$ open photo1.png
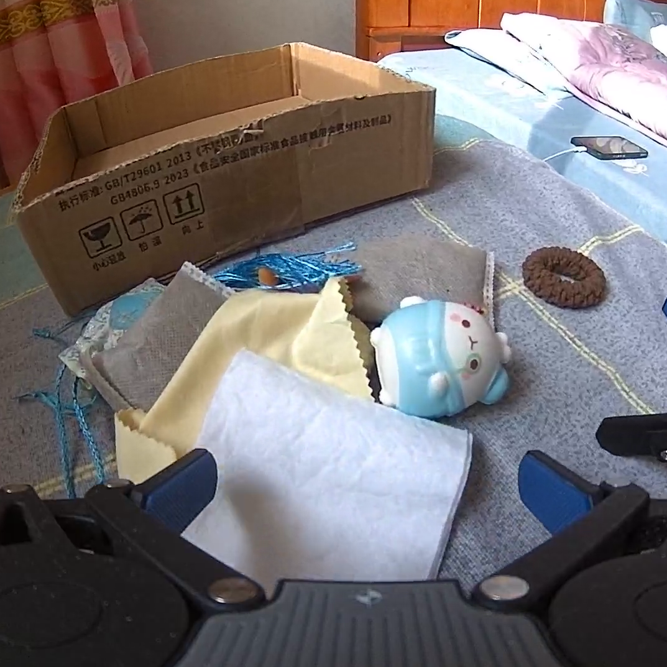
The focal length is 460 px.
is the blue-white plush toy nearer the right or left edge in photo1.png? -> Right.
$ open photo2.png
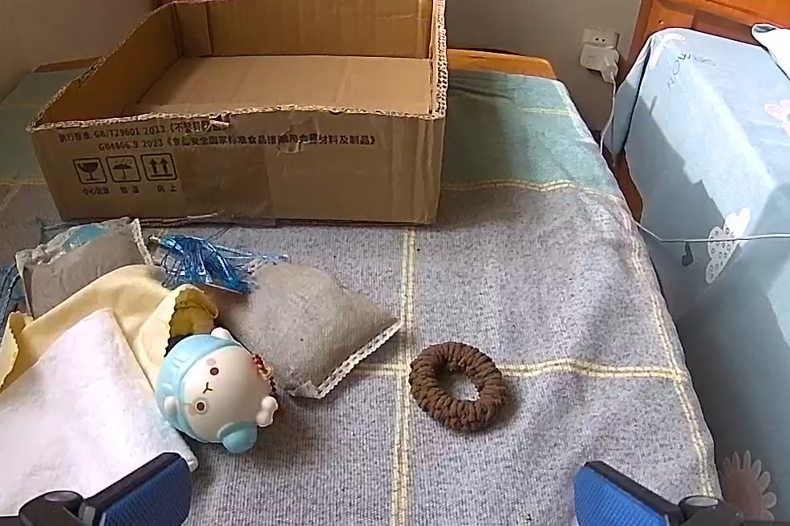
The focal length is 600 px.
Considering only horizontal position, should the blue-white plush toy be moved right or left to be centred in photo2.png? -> Right.
